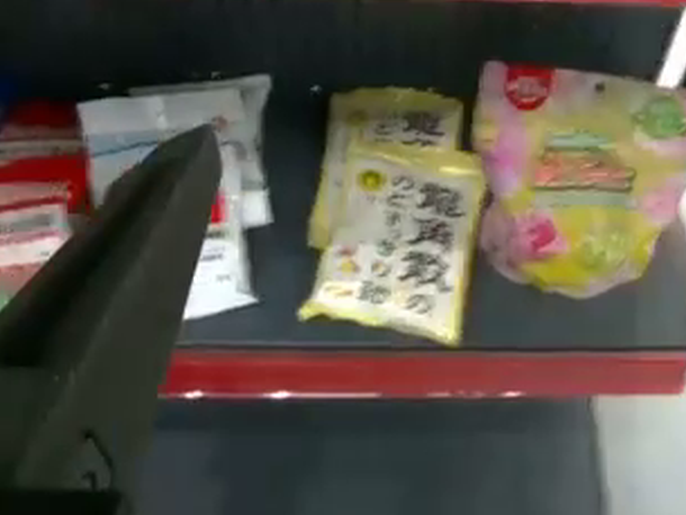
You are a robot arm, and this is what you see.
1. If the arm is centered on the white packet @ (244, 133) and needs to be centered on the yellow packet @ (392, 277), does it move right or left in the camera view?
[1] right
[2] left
[1] right
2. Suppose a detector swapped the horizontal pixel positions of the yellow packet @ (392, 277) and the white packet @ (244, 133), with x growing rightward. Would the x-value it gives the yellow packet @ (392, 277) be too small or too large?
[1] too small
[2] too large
[1] too small
